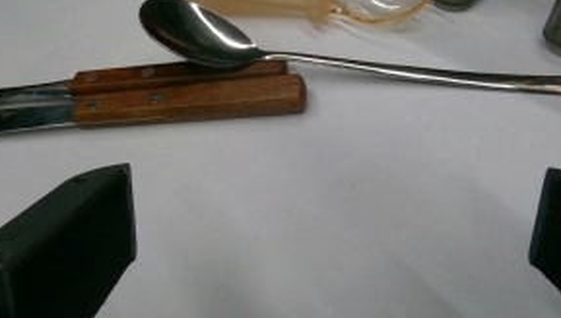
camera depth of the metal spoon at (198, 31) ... 0.174 metres
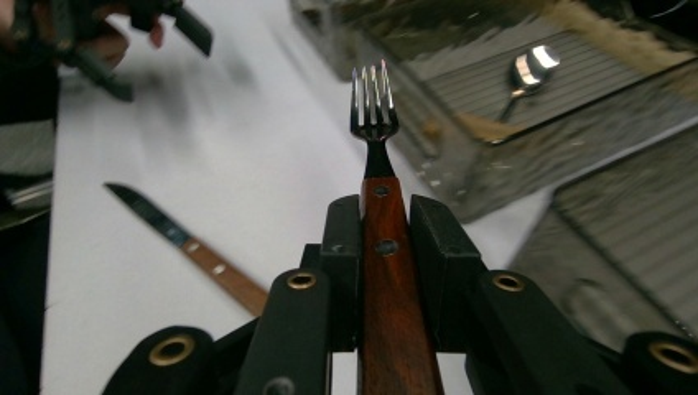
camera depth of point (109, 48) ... 0.310 metres
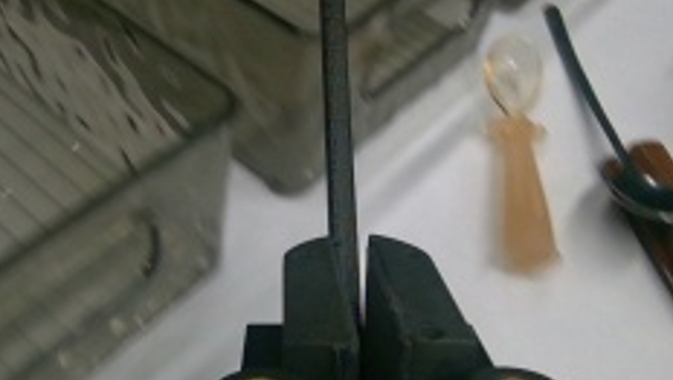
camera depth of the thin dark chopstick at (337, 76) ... 0.131 metres
